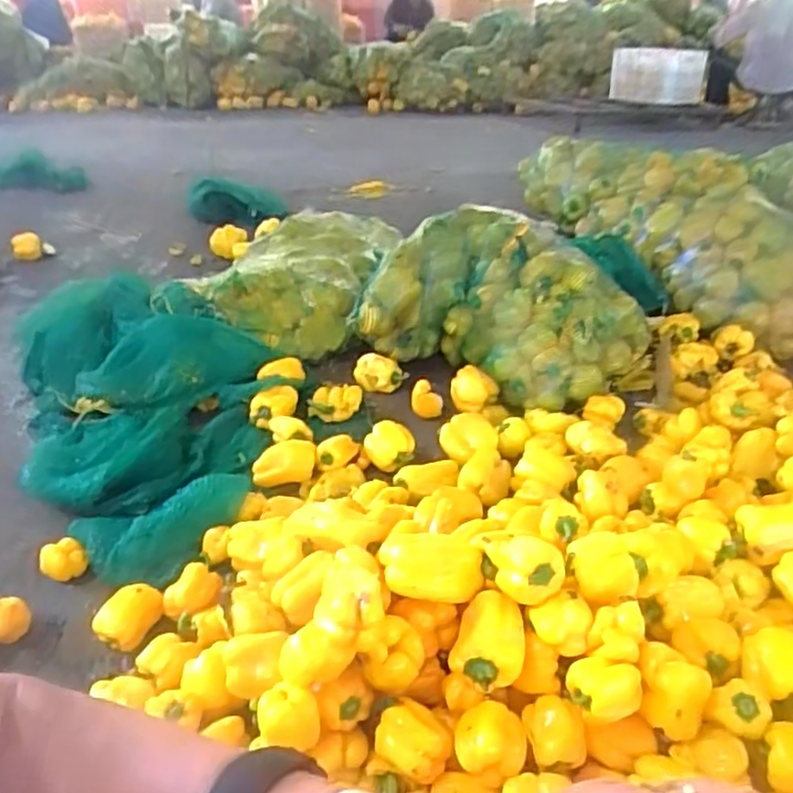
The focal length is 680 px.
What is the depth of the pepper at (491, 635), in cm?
80.7
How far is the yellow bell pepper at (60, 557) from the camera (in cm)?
104.5
